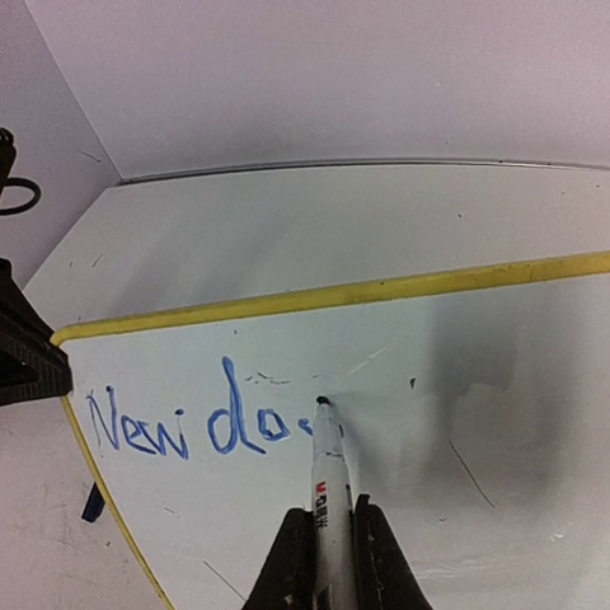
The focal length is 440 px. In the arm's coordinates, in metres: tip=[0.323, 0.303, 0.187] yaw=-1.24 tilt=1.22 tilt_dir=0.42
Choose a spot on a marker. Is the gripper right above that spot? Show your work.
Marker: pixel (331, 477)
Where the gripper would land: (413, 594)
Gap right in the picture ≈ -0.001 m
Gap up in the picture ≈ 0.011 m
Picture right, in the arm's axes = (cos(yaw), sin(yaw)) = (cos(-1.24), sin(-1.24)) = (0.325, -0.946)
Picture up, in the arm's axes = (-sin(yaw), cos(yaw)) = (0.946, 0.325)
Move = gap right · picture right + gap up · picture up = -0.001 · (0.325, -0.946) + 0.011 · (0.946, 0.325) = (0.010, 0.005) m
Target = tip + move = (0.323, 0.303) + (0.010, 0.005) = (0.333, 0.308) m
Distance to move = √(0.010² + 0.005²) = 0.011 m
Lined up (within 0.02 m)? 0.011 < 0.02, so yes
